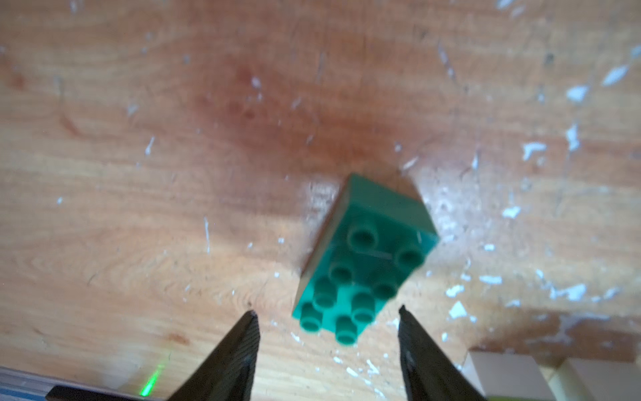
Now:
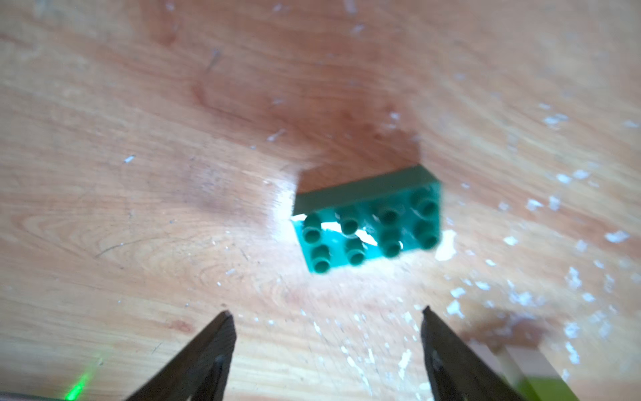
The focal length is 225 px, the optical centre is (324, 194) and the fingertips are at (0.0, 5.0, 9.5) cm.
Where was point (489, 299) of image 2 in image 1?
[513, 297]
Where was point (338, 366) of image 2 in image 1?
[340, 376]
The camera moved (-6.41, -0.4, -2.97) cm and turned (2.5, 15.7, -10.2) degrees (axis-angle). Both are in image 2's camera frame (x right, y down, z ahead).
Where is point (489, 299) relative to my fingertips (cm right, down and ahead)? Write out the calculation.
Same point in image 1: (513, 297)
Lens distortion: small
Corrected for the turn = (513, 297) rotated by (-2.5, -15.7, 10.2) degrees = (411, 315)
Disparity in x = 411 − 489 = -78 px
Pixels from centre = 411 − 324 = 87 px
Depth = (focal length × move right − pixels from centre × move ahead) ÷ disparity = (225 × (-6.41) − 87 × (-2.97)) ÷ (-78) = (-1442.25 − (-258.39)) ÷ (-78) = -1183.86 ÷ (-78) = 15.2 cm
Right of the camera ≈ 11.2 cm
Down from the camera ≈ 6.6 cm
Offset = (right, down, depth) − fingertips = (11.2, 6.6, 15.2) − (0.0, 5.0, 9.5) = (11.2, 1.6, 5.7) cm
Between the fingers? no
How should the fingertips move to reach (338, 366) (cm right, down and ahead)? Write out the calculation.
Same point in image 1: (340, 376)
Lens distortion: small
Corrected for the turn = (340, 376) rotated by (-2.5, -15.7, 10.2) degrees = (241, 395)
Disparity in x = 241 − 338 = -97 px
Pixels from centre = 241 − 324 = -83 px
Depth = (focal length × move right − pixels from centre × move ahead) ÷ disparity = (225 × (-6.41) − (-83) × (-2.97)) ÷ (-97) = (-1442.25 − 246.51) ÷ (-97) = -1688.76 ÷ (-97) = 17.4 cm
Right of the camera ≈ 1.1 cm
Down from the camera ≈ 12.5 cm
Offset = (right, down, depth) − fingertips = (1.1, 12.5, 17.4) − (0.0, 5.0, 9.5) = (1.1, 7.5, 7.9) cm
Between the fingers? no
